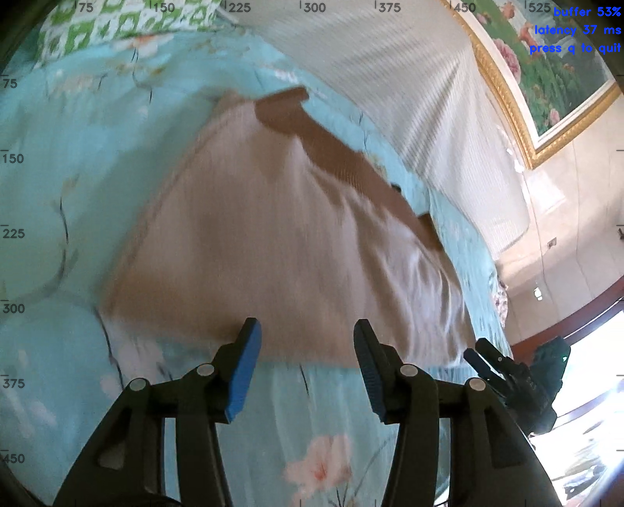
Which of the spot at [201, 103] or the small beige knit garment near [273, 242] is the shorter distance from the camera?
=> small beige knit garment near [273, 242]
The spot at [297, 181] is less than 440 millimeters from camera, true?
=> Yes
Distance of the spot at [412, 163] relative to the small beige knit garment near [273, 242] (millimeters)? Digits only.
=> 566
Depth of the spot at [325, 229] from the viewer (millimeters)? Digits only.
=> 206
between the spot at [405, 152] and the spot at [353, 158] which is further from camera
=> spot at [405, 152]
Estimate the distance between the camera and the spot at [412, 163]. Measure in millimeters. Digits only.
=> 573
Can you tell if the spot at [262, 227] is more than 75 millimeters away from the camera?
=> Yes
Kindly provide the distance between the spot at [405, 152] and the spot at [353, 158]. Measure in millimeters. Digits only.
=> 354
